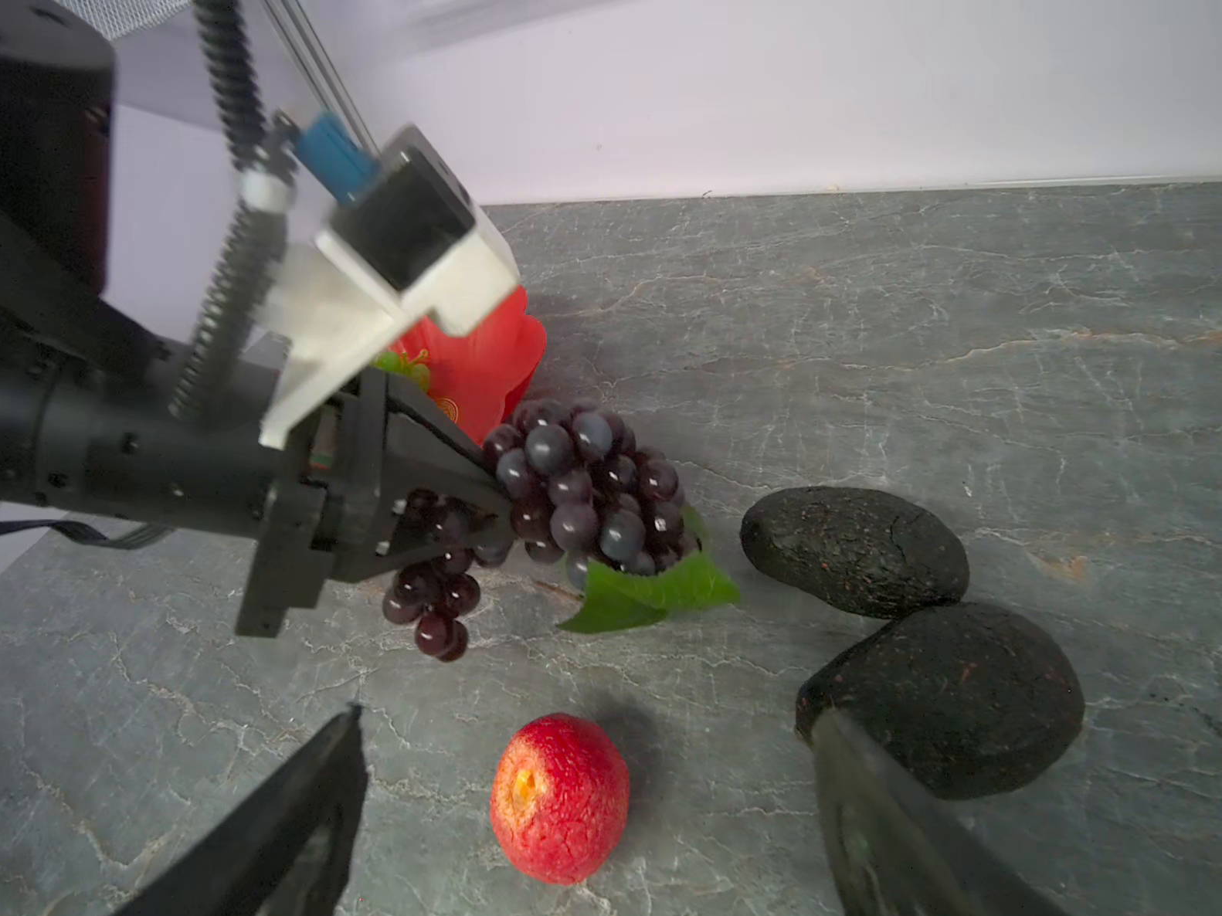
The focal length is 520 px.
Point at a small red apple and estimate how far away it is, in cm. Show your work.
Pixel: (561, 786)
Opposite edges: (495, 781), (625, 818)
Size in pixels = √((625 - 495)² + (818 - 781)²) = 135 px
Actual size ≈ 5.3 cm
Depth = focal length · actual size / size in pixels = 520 · 5.3 / 135 = 20.4 cm
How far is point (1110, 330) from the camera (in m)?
0.297
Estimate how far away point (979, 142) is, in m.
0.413
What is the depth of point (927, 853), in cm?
6.4
